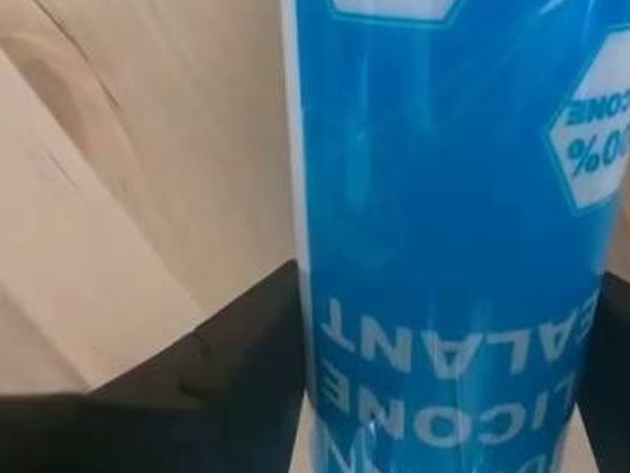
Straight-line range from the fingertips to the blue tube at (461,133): 52 millimetres.
